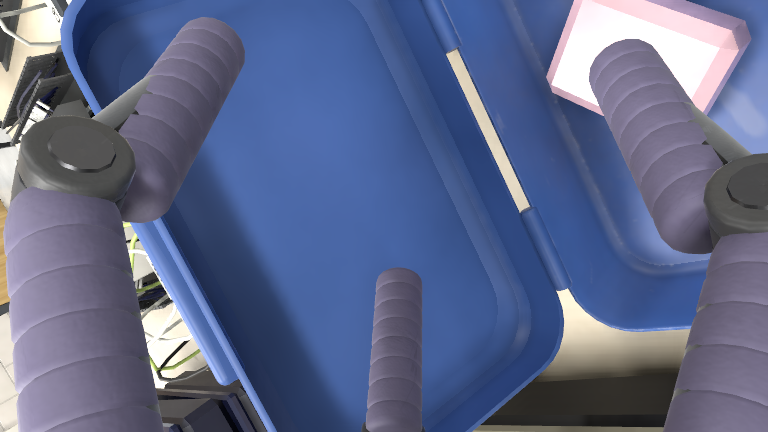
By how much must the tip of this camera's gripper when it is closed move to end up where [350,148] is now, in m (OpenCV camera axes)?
(-0.021, -0.018, 0.114)

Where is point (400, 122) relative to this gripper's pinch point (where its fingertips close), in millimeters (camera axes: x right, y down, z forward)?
(2, -31, 127)

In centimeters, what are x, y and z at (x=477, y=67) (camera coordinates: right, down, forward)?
(4.1, -6.5, 24.0)

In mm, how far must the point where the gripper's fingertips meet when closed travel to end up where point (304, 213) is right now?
110

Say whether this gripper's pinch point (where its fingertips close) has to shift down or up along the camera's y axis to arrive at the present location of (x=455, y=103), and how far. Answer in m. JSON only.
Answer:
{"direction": "up", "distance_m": 0.038}

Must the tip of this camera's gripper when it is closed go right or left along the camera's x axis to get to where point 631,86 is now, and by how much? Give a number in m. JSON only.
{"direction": "right", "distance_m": 0.039}

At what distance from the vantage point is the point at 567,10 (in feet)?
0.785

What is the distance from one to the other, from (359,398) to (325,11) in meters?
0.170

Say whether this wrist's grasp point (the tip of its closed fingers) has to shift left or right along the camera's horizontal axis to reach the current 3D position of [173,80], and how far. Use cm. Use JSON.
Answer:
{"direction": "left", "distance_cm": 4.2}

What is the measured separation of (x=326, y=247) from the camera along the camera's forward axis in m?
0.234

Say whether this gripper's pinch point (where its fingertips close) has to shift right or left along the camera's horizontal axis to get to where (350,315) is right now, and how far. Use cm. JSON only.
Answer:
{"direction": "left", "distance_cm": 2.0}

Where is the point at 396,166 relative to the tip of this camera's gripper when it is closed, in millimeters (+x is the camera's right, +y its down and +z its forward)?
(0, -10, 123)

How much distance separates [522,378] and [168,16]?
0.686ft

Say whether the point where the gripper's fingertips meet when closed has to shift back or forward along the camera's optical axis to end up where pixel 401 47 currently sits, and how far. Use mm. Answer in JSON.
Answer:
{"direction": "forward", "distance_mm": 126}

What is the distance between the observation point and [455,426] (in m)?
0.229

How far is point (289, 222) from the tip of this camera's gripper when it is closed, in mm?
109

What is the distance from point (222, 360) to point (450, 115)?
14.3 cm

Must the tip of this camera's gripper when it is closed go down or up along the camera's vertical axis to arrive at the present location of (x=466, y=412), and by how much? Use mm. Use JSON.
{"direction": "down", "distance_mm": 97}

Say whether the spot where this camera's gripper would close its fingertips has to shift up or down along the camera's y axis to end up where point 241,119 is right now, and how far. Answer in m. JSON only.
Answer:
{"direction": "up", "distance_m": 0.027}

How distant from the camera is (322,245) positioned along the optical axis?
23.3 centimetres
